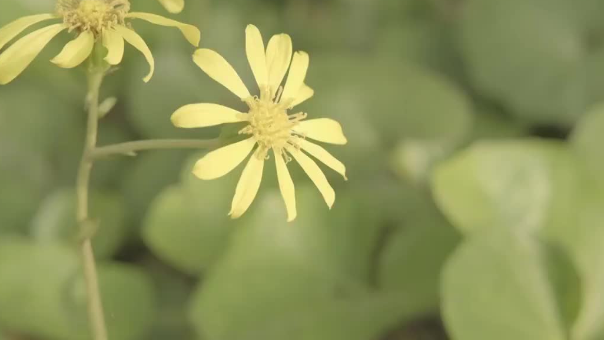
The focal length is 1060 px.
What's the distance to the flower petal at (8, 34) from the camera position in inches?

10.1 inches

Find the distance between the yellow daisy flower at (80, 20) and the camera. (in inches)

10.6 inches

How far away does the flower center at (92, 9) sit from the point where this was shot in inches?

10.6 inches

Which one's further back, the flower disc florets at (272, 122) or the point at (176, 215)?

The point at (176, 215)

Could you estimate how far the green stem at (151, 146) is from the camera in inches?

10.4 inches

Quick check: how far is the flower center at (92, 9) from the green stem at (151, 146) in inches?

1.5 inches

